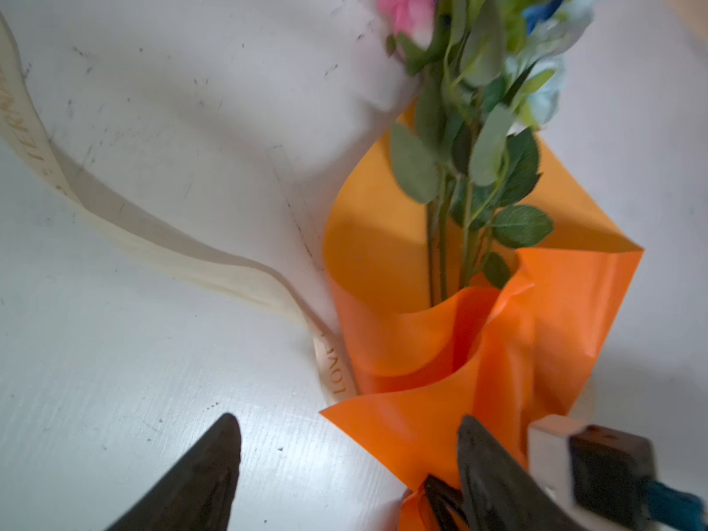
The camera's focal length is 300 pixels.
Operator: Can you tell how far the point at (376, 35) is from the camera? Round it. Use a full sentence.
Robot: The depth of the point at (376, 35) is 0.24 metres.
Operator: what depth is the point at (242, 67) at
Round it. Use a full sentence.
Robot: In camera coordinates, the point at (242, 67) has a depth of 0.20 metres.
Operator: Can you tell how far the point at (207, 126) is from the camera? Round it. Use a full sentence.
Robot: The point at (207, 126) is at a depth of 0.19 metres.
